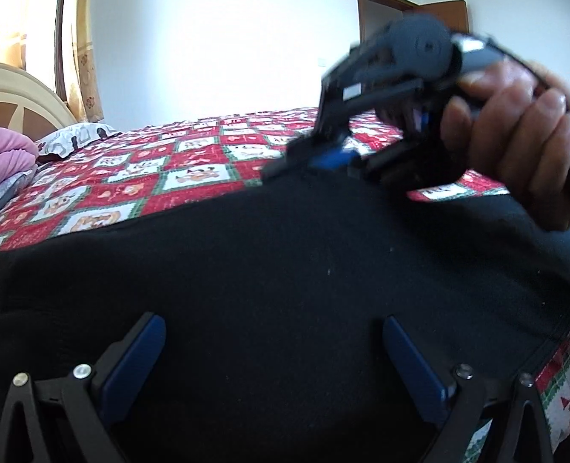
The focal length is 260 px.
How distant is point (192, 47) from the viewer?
170.0 cm

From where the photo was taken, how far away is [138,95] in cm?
173.5

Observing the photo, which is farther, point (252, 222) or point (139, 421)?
point (252, 222)

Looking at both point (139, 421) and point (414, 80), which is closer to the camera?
point (139, 421)

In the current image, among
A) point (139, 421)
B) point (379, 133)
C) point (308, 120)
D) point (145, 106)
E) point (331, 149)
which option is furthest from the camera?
point (145, 106)

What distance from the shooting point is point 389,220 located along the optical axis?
0.149m

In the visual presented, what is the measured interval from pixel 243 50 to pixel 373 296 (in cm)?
240.7

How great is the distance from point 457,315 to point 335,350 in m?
0.068

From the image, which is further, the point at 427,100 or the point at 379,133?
the point at 379,133

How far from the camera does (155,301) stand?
101 millimetres

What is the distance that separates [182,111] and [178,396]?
7.639 feet

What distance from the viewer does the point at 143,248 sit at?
12.2 cm

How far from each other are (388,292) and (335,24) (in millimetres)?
2774

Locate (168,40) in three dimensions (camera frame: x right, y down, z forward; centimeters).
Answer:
(-95.2, -162.9, 159.1)

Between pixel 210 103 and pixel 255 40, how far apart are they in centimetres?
72.1

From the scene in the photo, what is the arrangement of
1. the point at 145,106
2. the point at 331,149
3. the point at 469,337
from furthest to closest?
the point at 145,106
the point at 331,149
the point at 469,337

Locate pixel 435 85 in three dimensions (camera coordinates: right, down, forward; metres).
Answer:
(0.082, -0.079, 0.107)

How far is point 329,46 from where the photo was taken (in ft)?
6.683

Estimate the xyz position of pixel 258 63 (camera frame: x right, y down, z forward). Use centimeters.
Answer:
(-21.6, -149.6, 195.2)

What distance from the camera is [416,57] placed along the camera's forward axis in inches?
4.16

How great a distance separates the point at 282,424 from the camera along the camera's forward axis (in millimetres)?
69

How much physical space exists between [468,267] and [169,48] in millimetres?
2425

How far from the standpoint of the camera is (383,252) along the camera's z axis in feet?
0.437
